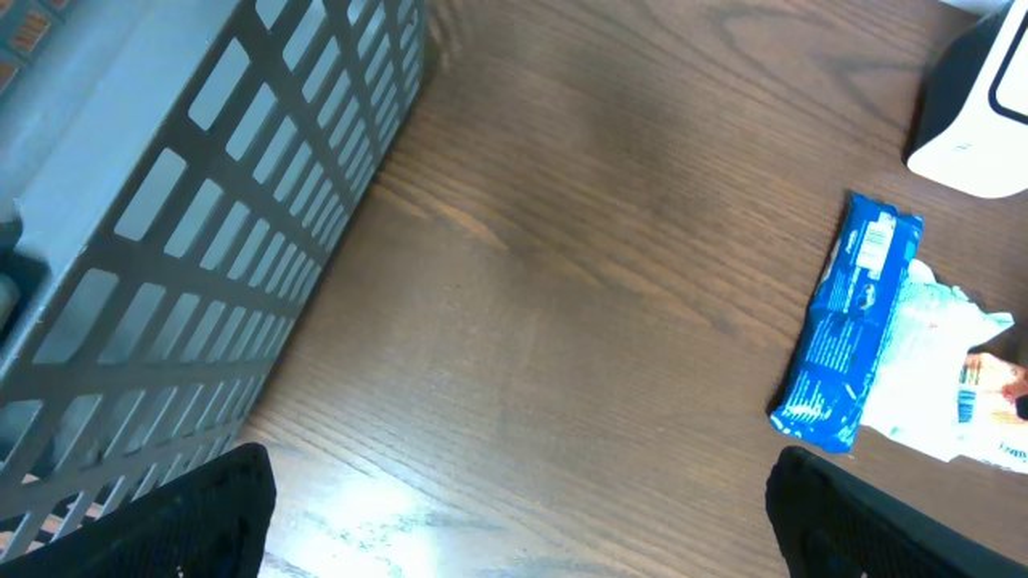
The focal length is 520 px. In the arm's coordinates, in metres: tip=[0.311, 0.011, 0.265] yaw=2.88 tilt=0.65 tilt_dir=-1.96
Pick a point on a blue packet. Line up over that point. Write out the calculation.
Blue packet: at (815, 416)
Where the gripper would land: (475, 412)
Error right in the image ≈ 0.238 m
Error up in the image ≈ -0.002 m
Image right, in the arm's axes = (cos(yaw), sin(yaw)) = (cos(2.88), sin(2.88)) = (-0.966, 0.259)
Image up, in the arm's axes = (-sin(yaw), cos(yaw)) = (-0.259, -0.966)
Move = error right · image right + error up · image up = 0.238 · (-0.966, 0.259) + (-0.002) · (-0.259, -0.966) = (-0.229, 0.064) m
Target = tip + move = (0.311, 0.011) + (-0.229, 0.064) = (0.082, 0.075) m
Distance to move = √((-0.229)² + 0.064²) = 0.238 m
Already lined up (within 0.02 m)? 0.238 ≥ 0.02, so no
